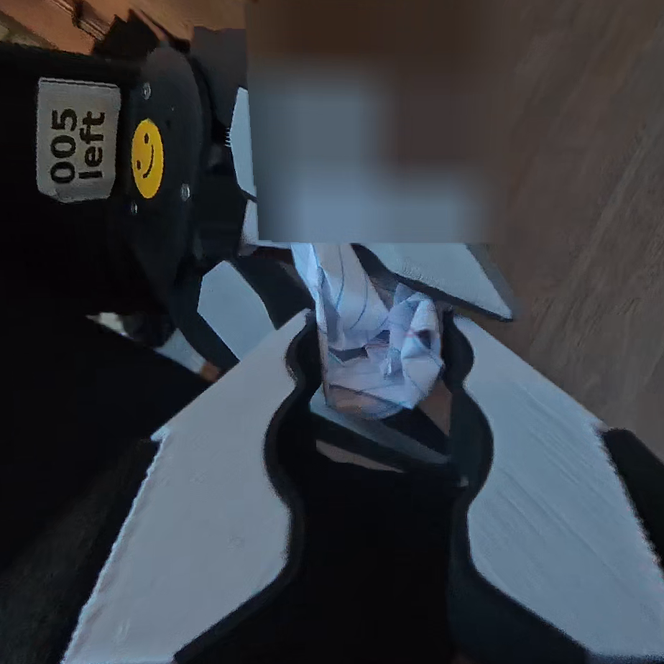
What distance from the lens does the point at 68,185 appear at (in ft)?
0.70

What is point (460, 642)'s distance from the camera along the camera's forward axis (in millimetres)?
74

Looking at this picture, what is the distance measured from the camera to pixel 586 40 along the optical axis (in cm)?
176.1

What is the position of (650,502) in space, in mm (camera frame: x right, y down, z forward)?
(46, 25, 77)

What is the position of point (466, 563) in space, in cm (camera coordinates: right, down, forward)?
(1.7, 3.0, 7.0)

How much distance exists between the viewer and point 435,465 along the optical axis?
0.14 m

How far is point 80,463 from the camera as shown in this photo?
238 millimetres

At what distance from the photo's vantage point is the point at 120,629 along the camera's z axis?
6.5 centimetres

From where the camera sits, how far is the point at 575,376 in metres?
1.27

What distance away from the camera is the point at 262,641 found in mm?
67

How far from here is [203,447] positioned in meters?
0.09

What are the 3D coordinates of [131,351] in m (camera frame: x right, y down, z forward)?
(-0.099, 0.012, 0.303)
